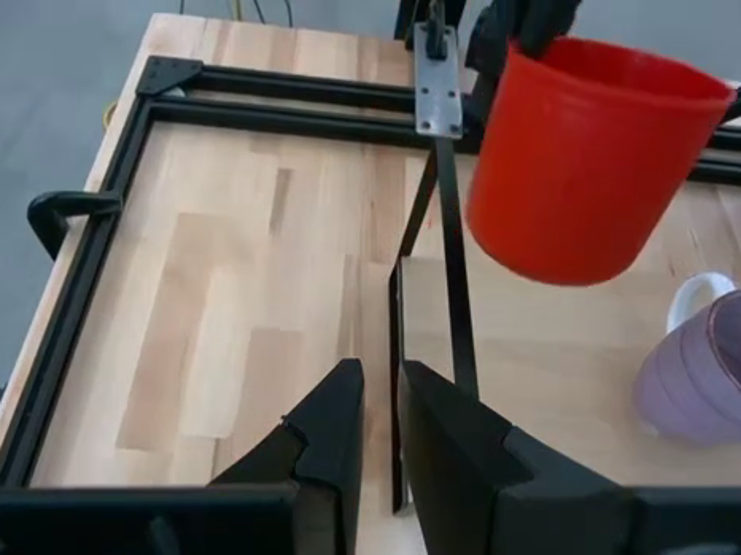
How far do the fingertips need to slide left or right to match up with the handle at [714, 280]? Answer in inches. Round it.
That's 10in right.
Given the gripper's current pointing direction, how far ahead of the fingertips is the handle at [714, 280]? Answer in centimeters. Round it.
25cm ahead.
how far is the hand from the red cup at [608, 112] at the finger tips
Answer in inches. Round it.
About 5in.
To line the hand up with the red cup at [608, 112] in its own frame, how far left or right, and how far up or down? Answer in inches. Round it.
Go 3in right and 2in up.
